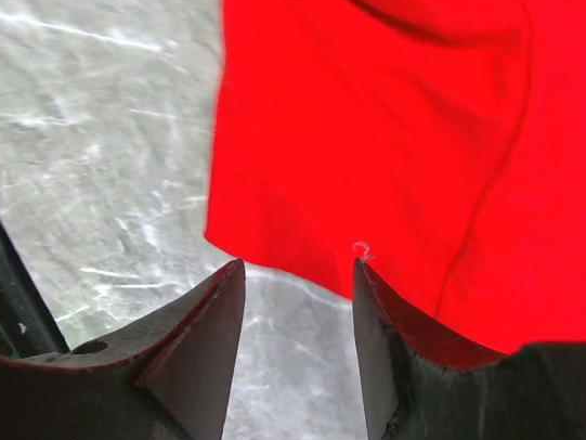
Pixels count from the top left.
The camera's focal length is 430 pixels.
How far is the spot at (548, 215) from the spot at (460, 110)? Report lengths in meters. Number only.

0.068

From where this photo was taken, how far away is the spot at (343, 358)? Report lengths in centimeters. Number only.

22.1

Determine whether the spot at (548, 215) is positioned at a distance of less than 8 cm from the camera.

No.

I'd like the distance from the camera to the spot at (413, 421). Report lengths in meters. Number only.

0.061

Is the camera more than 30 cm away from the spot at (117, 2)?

No.

